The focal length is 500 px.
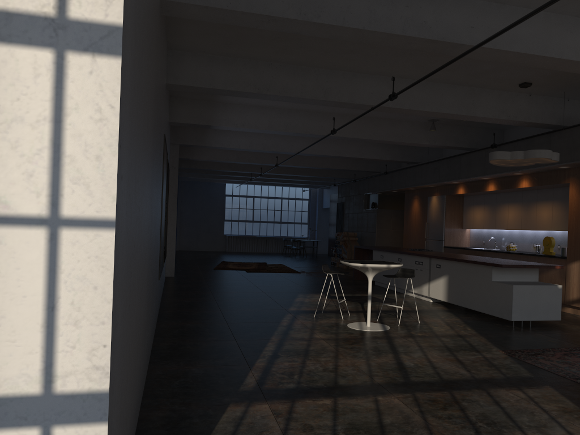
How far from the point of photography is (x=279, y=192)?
27219 millimetres

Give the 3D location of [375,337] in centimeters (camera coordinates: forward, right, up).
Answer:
(660, 84, -144)

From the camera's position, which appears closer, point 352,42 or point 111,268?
point 111,268

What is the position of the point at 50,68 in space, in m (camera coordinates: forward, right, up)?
(1.76, -0.92, 0.56)

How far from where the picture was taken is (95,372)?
1809 mm

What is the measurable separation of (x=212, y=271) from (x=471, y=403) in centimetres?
1160

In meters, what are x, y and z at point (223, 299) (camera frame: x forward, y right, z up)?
(9.50, -1.66, -1.34)

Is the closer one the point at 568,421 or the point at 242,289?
the point at 568,421

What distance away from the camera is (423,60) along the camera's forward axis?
7.46m

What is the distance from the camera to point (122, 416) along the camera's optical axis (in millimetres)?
2390

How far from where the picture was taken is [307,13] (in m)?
4.97

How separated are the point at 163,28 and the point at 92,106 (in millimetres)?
4258

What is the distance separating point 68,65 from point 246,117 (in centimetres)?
903

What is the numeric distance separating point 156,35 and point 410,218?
12517 mm

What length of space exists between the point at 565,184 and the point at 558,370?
550 centimetres

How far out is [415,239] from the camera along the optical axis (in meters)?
15.4

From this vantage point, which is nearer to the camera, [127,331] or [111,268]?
[111,268]

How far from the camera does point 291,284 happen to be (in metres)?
12.3

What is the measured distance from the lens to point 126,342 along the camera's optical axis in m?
2.42

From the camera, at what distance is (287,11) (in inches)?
194

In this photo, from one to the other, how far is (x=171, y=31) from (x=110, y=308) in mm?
5791

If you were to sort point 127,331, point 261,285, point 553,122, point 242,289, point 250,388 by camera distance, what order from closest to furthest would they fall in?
point 127,331, point 250,388, point 553,122, point 242,289, point 261,285

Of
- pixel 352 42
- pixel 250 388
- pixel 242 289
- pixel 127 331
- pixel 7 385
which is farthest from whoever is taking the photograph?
pixel 242 289
